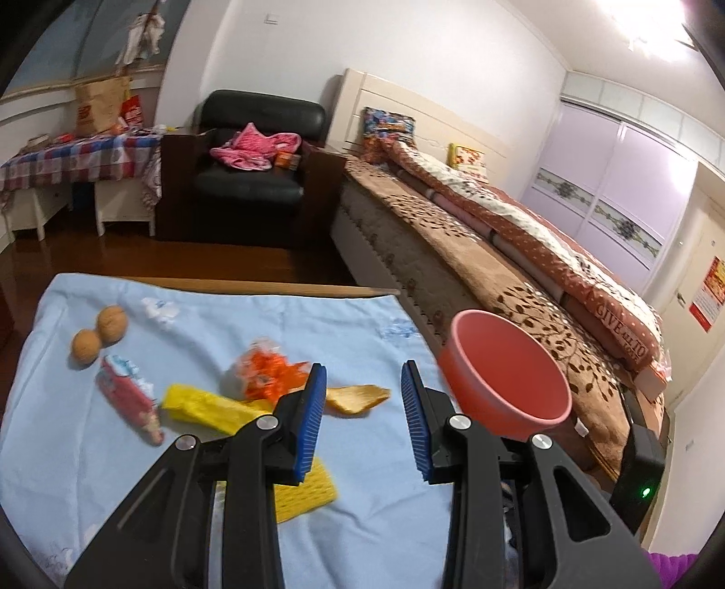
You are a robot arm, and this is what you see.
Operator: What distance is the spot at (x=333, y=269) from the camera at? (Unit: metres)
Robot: 1.37 metres
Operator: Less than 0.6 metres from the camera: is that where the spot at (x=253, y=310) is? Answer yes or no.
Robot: yes
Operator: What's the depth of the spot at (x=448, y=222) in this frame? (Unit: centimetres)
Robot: 90 centimetres
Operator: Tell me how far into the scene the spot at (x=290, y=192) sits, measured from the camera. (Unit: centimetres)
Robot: 121 centimetres
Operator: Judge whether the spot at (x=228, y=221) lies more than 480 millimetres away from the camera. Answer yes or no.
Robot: yes
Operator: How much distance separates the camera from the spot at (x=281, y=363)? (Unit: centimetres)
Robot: 22 centimetres
